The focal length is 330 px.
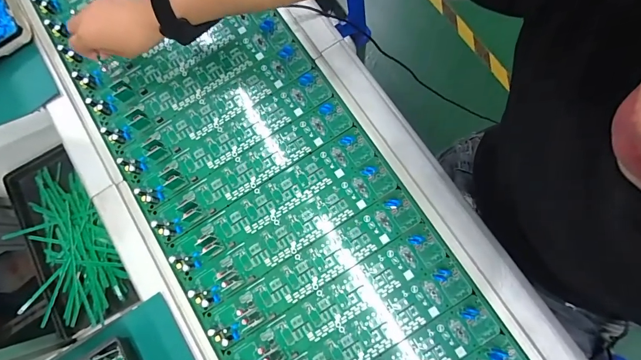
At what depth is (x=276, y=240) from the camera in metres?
0.41

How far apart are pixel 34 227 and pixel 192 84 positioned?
342 mm

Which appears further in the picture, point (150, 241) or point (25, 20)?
point (25, 20)

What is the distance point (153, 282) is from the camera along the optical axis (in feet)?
1.30

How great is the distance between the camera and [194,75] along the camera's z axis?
45.6 centimetres

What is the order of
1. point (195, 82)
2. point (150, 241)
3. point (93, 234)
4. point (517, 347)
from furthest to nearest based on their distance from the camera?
1. point (93, 234)
2. point (195, 82)
3. point (150, 241)
4. point (517, 347)

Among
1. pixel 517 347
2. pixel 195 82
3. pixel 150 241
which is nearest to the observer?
pixel 517 347

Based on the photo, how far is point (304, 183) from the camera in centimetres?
41.5

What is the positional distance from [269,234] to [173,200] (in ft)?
0.44

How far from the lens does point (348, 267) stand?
1.289 ft

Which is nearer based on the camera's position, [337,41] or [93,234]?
[337,41]

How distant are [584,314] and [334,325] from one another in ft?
1.14

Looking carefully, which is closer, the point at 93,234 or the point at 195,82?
the point at 195,82

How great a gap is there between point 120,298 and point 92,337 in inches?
4.84

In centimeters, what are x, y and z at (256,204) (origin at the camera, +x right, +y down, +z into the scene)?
(-7.9, 3.0, 41.5)

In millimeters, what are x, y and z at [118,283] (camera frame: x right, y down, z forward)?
(-301, 155, 499)

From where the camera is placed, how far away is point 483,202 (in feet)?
1.56

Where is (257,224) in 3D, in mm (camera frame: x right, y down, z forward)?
(-77, 55, 411)

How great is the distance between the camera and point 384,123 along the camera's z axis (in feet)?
1.34

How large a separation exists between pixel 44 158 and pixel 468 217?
0.65 m

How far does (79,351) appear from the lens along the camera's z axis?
36.5 cm

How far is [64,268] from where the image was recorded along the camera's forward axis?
0.50 m

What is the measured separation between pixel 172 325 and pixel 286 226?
175mm
